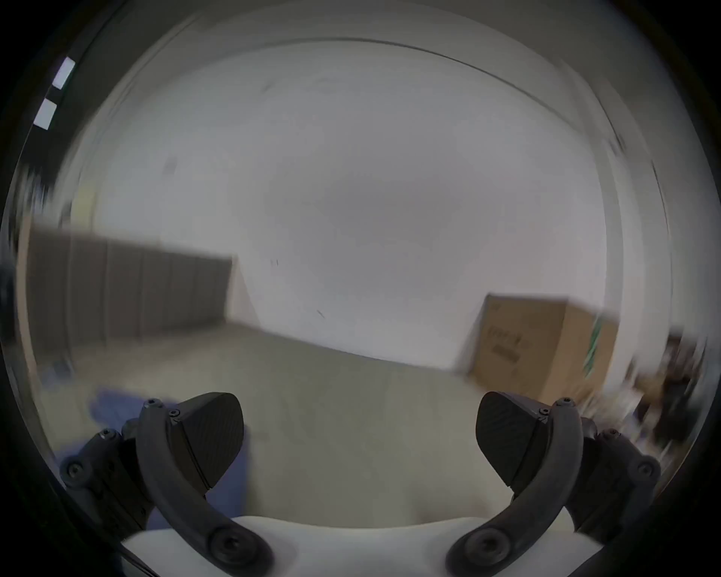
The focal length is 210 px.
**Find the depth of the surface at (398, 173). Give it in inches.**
approximately 44.6 inches

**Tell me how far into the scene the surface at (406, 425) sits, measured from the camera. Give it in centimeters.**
approximately 51.8 centimeters

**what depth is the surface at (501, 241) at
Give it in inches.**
approximately 43.4 inches

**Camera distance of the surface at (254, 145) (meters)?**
approximately 1.178 meters

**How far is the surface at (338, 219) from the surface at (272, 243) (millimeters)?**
approximately 420 millimeters

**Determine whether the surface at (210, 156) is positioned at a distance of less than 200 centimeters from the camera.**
yes

